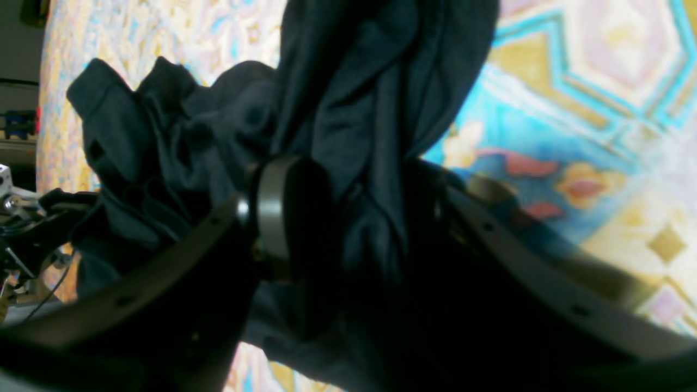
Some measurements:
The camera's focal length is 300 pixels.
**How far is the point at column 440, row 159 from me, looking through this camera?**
10.1 cm

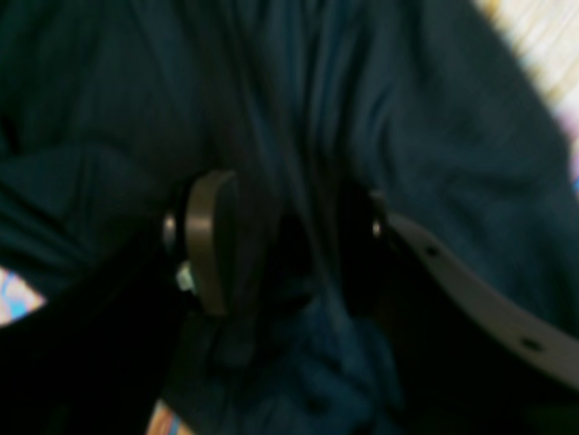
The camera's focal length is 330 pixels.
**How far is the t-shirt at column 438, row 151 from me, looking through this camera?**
17.5 cm

